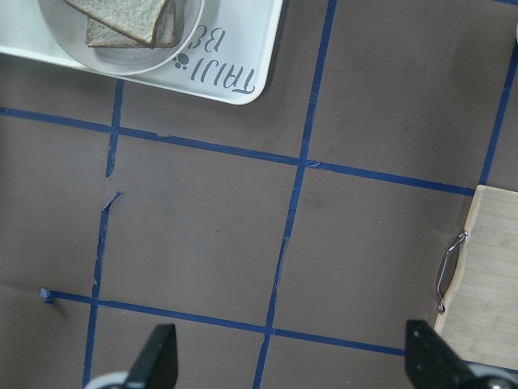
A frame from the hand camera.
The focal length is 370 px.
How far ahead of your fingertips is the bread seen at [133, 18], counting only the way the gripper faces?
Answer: 28.1 centimetres
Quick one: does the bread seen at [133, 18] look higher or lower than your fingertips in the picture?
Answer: higher
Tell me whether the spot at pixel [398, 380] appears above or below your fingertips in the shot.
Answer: below
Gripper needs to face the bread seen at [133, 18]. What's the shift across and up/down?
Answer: 15.5 centimetres to the left / 23.1 centimetres up
